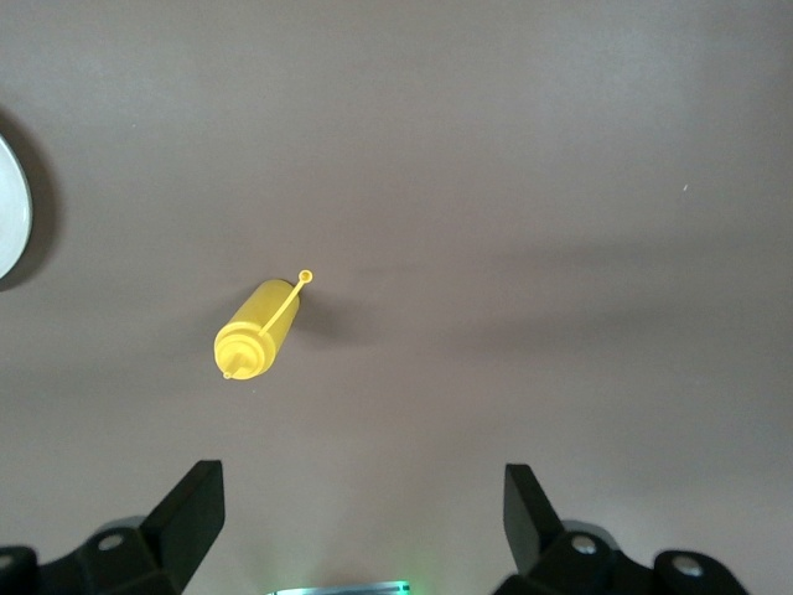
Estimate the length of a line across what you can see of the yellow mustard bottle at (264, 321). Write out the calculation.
True size ~ 4.6 cm
Edge pixels: (245, 304), (284, 339)
Size in the image = sqrt((284 - 245)**2 + (339 - 304)**2) = 52 px
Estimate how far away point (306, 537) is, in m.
0.600
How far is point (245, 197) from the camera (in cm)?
47.4
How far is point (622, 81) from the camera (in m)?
0.466
